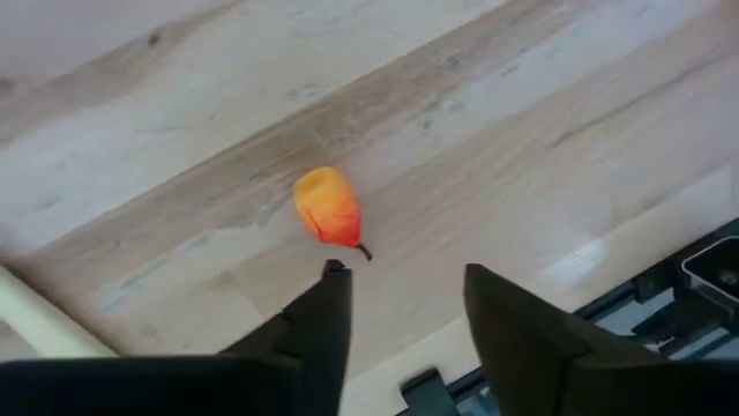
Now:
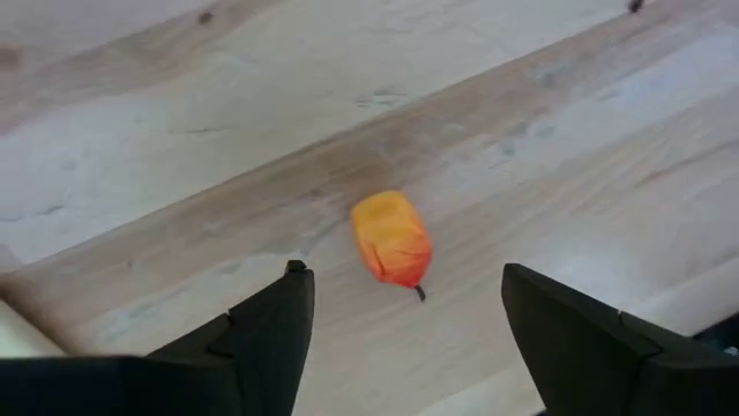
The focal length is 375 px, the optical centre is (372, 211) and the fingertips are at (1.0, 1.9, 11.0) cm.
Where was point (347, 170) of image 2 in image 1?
[288, 153]
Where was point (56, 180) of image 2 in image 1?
[49, 180]
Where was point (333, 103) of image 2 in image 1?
[268, 98]
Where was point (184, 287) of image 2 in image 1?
[164, 260]
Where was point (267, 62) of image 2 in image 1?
[209, 71]
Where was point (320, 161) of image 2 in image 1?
[264, 147]
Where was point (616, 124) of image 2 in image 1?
[521, 94]
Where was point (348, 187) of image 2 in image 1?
[291, 167]
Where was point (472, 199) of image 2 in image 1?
[401, 168]
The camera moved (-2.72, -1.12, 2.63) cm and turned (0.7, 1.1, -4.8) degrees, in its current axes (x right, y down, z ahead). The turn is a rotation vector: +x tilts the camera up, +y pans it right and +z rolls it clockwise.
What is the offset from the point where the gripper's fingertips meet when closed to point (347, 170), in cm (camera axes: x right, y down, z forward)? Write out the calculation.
Same point in image 1: (288, 153)
Lens distortion: small
Without the rotation = (288, 153) rotated by (-0.7, -1.1, 4.8) degrees = (286, 150)
Disparity in x = 286 − 347 = -61 px
Pixels from centre = 286 − 372 = -86 px
Depth = (focal length × move right − pixels from centre × move ahead) / disparity = (375 × (-2.72) − (-86) × 2.63) / (-61) = (-1020 − (-226.18)) / (-61) = -793.82 / (-61) = 13.0 cm
Right of the camera = (x − centre x) × depth / focal length = (347 − 372) × 13.0 / 375 = -0.9 cm
Down from the camera = (y − centre y) × depth / focal length = (170 − 211) × 13.0 / 375 = -1.4 cm
From the fingertips = (right, down, depth) − fingertips = (-0.9, -1.4, 13.0) − (1.0, 1.9, 11.0) = (-1.9, -3.3, 2.0) cm
Would the fingertips close on that exact spot? no
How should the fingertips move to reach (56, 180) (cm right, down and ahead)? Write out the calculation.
Same point in image 1: (49, 180)
Lens distortion: small
Without the rotation = (49, 180) rotated by (-0.7, -1.1, 4.8) degrees = (40, 156)
Disparity in y = 156 − 180 = -24 px
Pixels from centre = 156 − 211 = -55 px
Depth = (focal length × move down − pixels from centre × move ahead) / disparity = (375 × (-1.12) − (-55) × 2.63) / (-24) = (-420 − (-144.65)) / (-24) = -275.35 / (-24) = 11.5 cm
Right of the camera = (x − centre x) × depth / focal length = (56 − 372) × 11.5 / 375 = -9.7 cm
Down from the camera = (y − centre y) × depth / focal length = (180 − 211) × 11.5 / 375 = -1.0 cm
From the fingertips = (right, down, depth) − fingertips = (-9.7, -1.0, 11.5) − (1.0, 1.9, 11.0) = (-10.7, -2.9, 0.5) cm
Would the fingertips close on that exact spot? no
